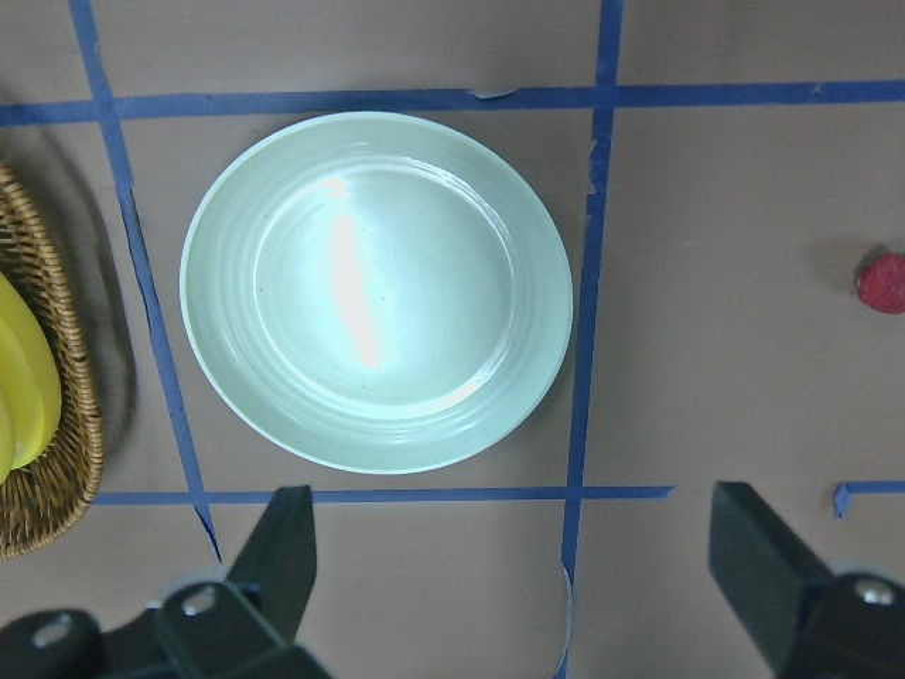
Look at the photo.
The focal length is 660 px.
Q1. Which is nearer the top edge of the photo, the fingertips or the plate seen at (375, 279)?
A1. The plate seen at (375, 279) is nearer the top of the photo than the fingertips.

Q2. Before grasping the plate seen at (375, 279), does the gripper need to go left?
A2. Yep

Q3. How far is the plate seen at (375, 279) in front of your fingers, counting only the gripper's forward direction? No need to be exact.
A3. Something like 19cm.

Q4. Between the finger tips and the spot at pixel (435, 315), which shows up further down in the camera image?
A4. In the camera image, the finger tips appear further down.

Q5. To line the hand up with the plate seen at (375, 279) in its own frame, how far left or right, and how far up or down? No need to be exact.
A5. It's 6cm left and 3cm up.

